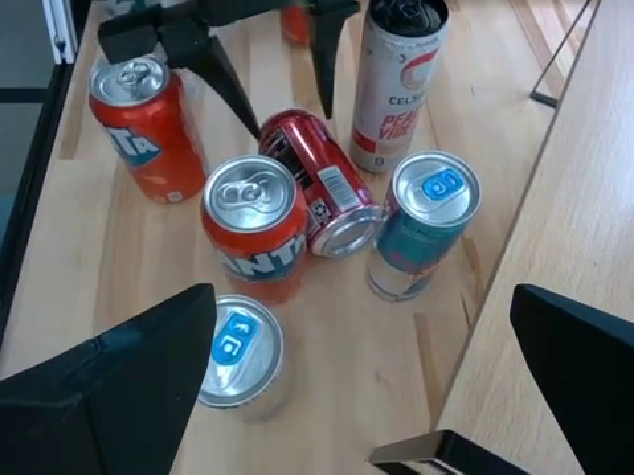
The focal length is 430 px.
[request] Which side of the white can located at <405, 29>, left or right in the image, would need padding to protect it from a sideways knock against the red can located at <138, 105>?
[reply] left
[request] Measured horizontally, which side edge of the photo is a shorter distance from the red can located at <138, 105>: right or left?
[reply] left
